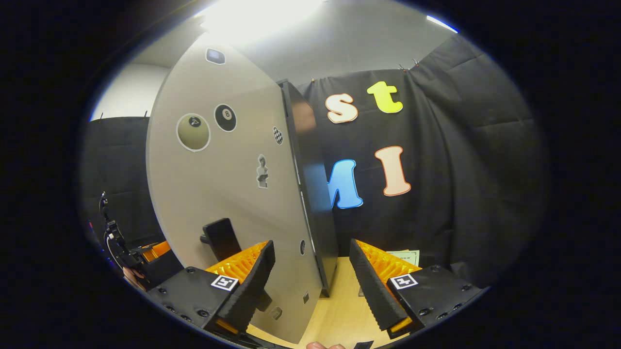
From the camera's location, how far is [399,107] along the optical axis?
0.744 metres

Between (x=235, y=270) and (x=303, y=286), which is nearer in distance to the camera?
(x=235, y=270)

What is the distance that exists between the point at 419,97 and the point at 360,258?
1073mm

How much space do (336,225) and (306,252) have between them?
20.17 inches

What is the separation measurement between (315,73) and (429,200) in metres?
1.246

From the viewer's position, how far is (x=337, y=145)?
2.761ft

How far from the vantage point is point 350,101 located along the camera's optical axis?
2.726 ft

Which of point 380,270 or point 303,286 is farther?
point 303,286

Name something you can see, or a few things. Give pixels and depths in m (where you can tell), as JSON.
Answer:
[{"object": "paper sheet", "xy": [402, 254], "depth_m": 0.520}, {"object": "door", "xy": [218, 184]}, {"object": "table", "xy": [339, 310]}]

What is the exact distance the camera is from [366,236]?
802mm

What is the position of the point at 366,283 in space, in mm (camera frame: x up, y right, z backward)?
(-89, 41, -84)

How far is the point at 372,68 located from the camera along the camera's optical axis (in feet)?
2.634

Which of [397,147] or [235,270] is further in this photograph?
[397,147]

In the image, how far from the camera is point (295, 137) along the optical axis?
1.293ft

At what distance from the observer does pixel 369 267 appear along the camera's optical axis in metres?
0.088

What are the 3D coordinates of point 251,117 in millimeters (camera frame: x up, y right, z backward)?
(123, -106, -241)

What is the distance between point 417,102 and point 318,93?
2.114 feet

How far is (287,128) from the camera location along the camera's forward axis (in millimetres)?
397
